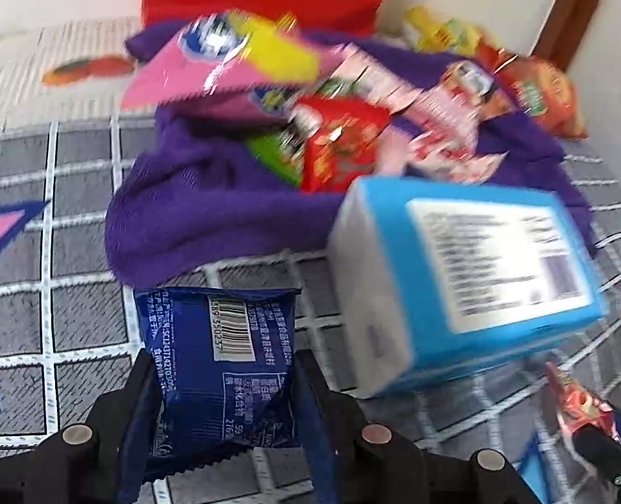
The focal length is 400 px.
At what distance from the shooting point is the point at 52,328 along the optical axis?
15.1cm

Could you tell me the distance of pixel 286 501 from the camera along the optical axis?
0.14 m

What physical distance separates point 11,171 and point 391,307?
0.749ft

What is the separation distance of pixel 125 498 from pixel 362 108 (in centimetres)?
20.1

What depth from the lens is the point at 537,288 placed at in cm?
17.2

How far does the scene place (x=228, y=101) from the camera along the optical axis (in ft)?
0.61

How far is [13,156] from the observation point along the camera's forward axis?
193mm

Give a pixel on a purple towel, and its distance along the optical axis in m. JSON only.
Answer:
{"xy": [181, 200], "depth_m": 0.168}

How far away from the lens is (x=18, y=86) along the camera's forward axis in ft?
0.79

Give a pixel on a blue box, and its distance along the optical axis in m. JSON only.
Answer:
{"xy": [470, 276], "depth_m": 0.161}

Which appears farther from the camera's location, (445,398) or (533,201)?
(533,201)

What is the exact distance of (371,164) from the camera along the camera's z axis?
0.21 meters

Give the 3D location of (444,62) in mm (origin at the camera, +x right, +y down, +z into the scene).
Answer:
(151, -197, 368)

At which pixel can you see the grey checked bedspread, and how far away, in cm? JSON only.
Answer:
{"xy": [40, 315], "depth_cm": 15.2}

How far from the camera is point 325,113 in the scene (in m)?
0.20

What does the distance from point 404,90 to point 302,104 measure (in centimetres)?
16.6

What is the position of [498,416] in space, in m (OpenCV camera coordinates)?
(0.110, 0.089, 0.191)

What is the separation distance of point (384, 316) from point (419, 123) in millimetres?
221

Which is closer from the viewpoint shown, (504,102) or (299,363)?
(299,363)

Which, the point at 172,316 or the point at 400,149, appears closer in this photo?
the point at 172,316

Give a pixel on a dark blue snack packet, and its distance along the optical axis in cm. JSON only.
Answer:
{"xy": [220, 360], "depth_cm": 10.4}
